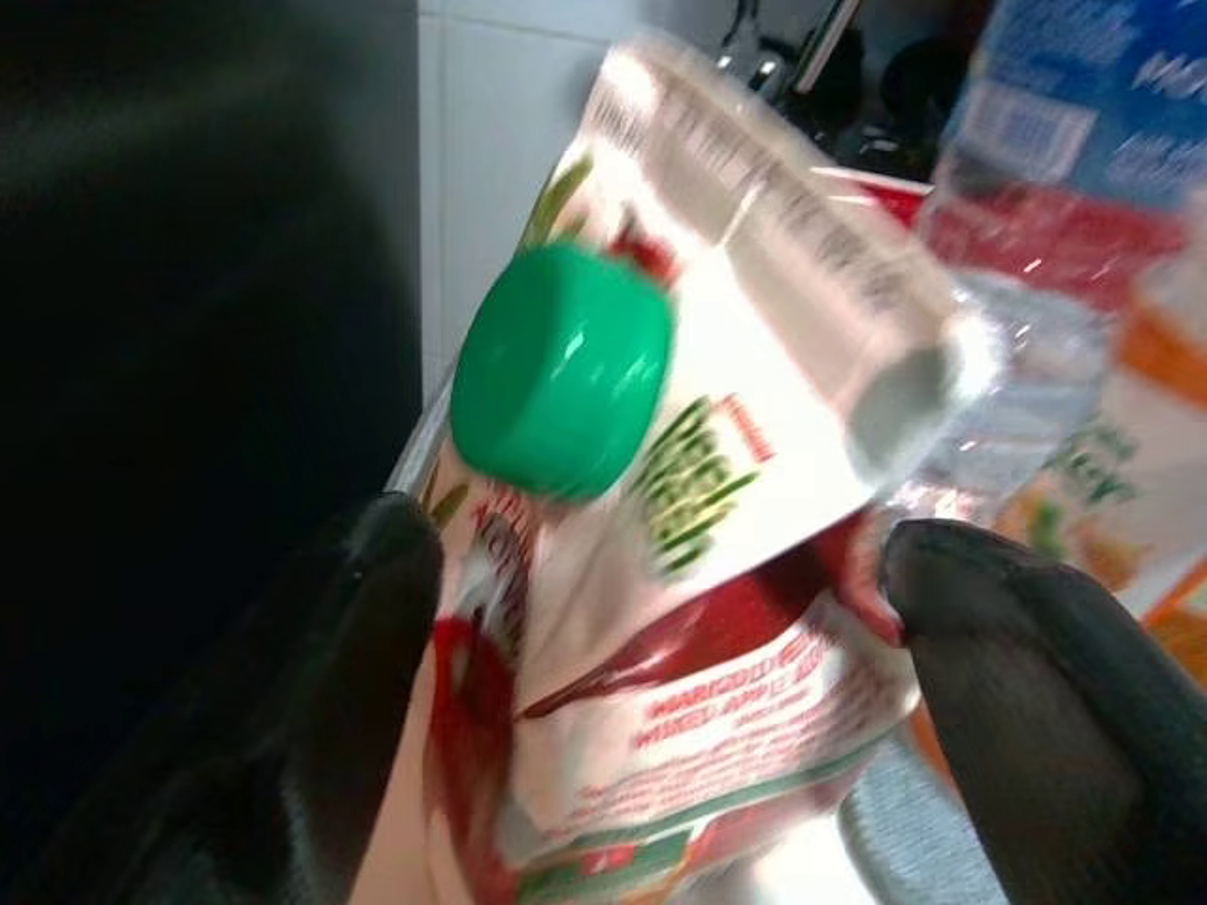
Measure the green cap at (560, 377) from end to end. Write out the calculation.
Real size: about 3.0 cm
Edges: (513, 485), (613, 257)
Size in pixels = sqrt((613 - 513)^2 + (485 - 257)^2) = 249 px
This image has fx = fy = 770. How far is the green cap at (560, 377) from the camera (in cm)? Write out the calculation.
Depth = focal length * real size / size in pixels = 770 * 3.0 / 249 = 9.3 cm
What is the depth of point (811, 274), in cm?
8.6
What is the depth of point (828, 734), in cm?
10.3
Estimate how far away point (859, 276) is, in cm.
8.2
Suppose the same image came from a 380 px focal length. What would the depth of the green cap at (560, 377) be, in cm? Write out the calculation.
Depth = focal length * real size / size in pixels = 380 * 3.0 / 249 = 4.6 cm
